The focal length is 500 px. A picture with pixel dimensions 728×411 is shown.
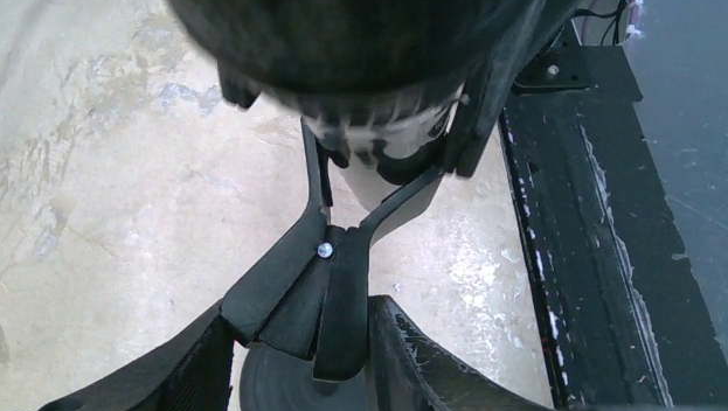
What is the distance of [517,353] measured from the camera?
0.34 metres

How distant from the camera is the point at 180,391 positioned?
8.6cm

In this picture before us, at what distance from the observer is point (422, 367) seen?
9.1 centimetres

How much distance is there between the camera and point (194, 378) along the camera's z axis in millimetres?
96

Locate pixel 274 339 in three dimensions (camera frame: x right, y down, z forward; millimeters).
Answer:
(-25, 37, 138)

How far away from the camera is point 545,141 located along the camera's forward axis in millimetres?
428

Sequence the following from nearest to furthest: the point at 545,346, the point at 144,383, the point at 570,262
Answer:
1. the point at 144,383
2. the point at 545,346
3. the point at 570,262

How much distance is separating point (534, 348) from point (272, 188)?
22.4cm

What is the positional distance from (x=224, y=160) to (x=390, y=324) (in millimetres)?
315

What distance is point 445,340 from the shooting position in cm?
34.6

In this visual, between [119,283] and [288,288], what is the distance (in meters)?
0.26

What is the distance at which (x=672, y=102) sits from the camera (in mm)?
453

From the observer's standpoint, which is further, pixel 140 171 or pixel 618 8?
pixel 618 8

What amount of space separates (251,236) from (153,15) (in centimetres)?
25.8

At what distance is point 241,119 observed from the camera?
42.3 cm

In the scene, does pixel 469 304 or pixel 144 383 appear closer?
pixel 144 383

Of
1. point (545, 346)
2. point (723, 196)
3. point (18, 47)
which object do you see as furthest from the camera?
point (18, 47)

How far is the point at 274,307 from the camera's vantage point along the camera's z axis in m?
0.14

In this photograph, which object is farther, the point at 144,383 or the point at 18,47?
the point at 18,47

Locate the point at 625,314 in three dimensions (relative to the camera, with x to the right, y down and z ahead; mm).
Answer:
(182, 77, 358)

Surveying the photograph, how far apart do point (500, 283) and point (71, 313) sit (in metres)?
0.30

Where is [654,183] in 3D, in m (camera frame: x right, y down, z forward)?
(0.229, -0.017, 0.410)

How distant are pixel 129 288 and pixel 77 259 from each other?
0.05 metres
